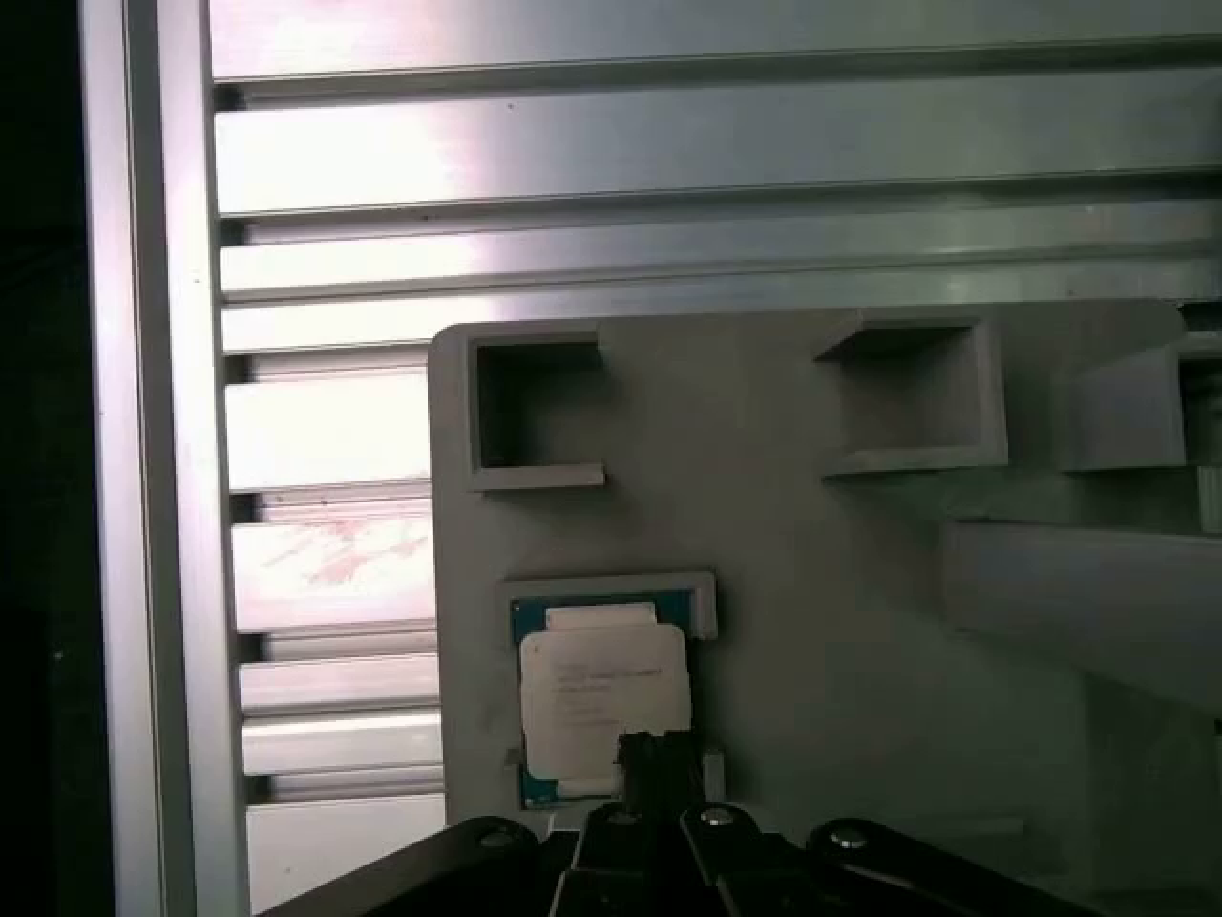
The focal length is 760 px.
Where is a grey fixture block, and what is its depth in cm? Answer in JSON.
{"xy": [919, 371], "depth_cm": 20.4}
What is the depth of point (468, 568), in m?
0.21
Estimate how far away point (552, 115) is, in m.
0.22
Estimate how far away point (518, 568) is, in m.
0.21
